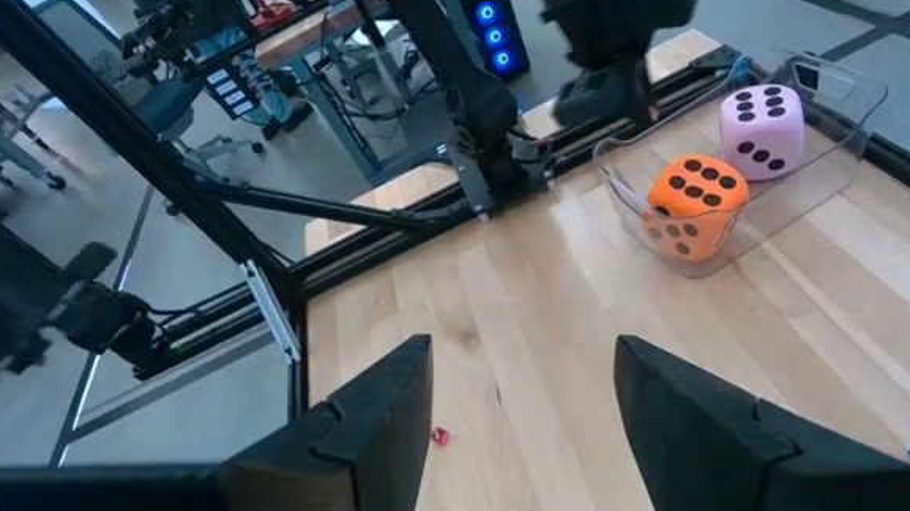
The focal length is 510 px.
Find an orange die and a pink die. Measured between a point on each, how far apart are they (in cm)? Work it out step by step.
Orange die: at (699, 193), depth ≈ 51.5 cm
Pink die: at (762, 109), depth ≈ 56.4 cm
Difference in the image plane ≈ 13.6 cm
Depth difference = 56.4 - 51.5 = 4.9 cm
Straight-line distance = √(difference in the image plane² + depth difference²) = √(13.6² + 4.9²) = 14.5 cm
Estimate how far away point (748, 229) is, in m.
0.56
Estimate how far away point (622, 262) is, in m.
0.60
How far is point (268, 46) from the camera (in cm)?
169.3
